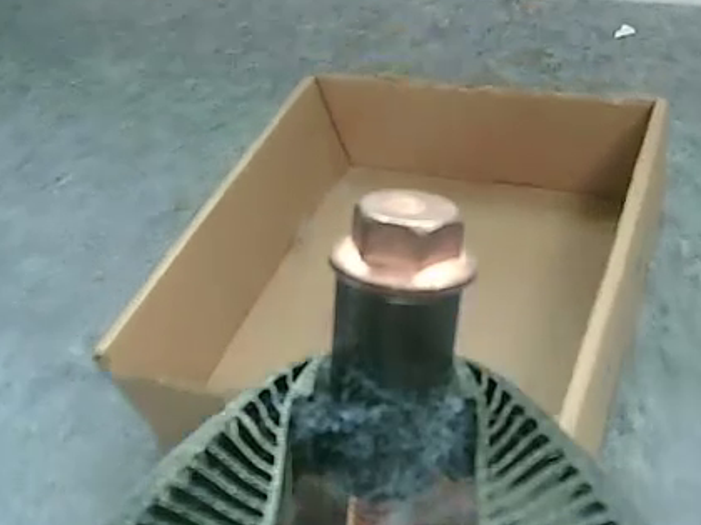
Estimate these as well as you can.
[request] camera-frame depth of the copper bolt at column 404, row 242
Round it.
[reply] 10 centimeters.
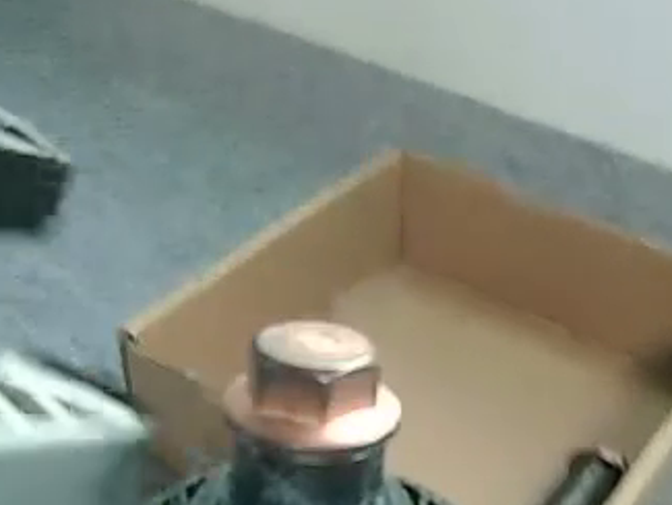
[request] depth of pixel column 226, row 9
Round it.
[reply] 66 centimeters.
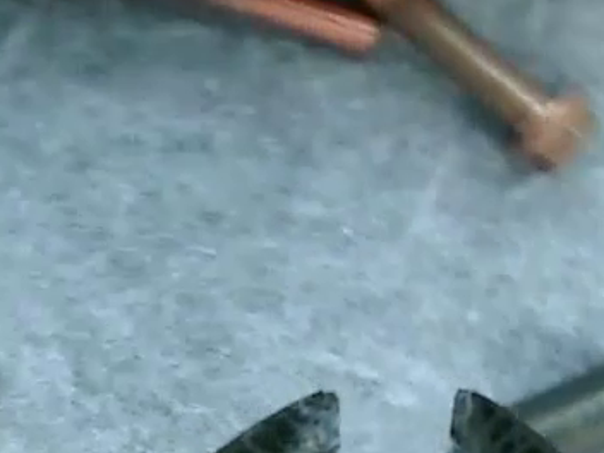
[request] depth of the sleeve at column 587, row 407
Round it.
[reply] 15 centimeters.
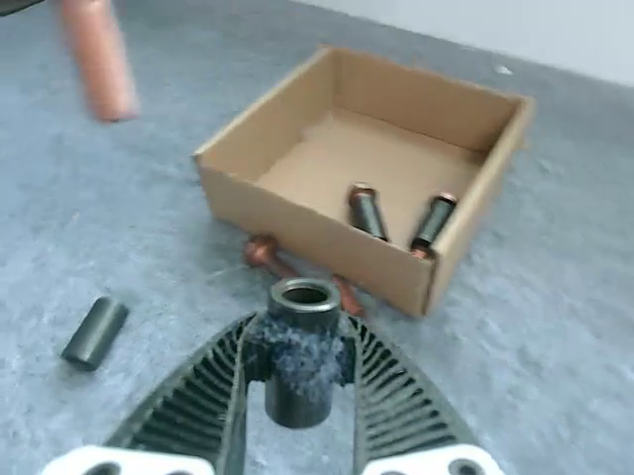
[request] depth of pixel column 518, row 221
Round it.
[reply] 28 centimeters.
